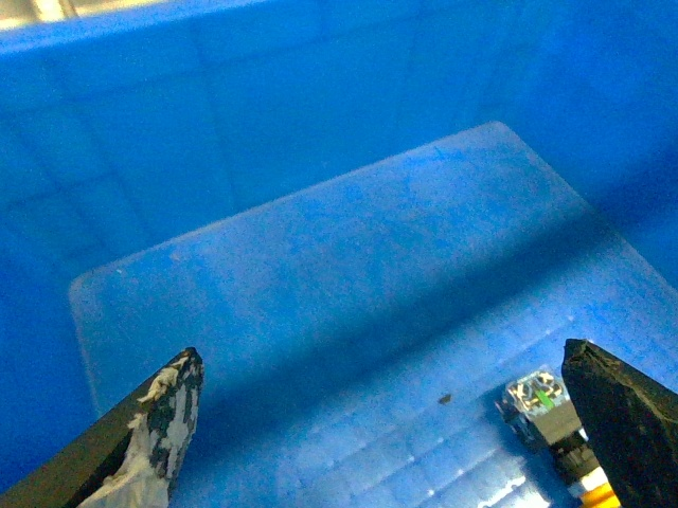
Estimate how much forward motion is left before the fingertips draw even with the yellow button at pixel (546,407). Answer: 9.0 cm more.
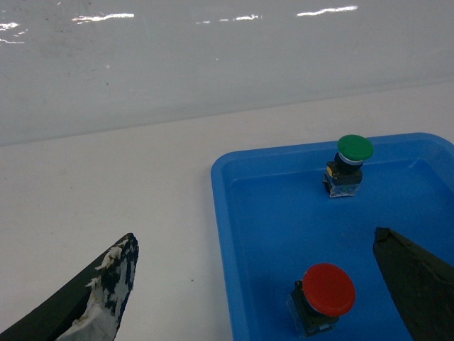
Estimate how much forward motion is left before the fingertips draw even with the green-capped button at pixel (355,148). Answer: 20.4 cm more.
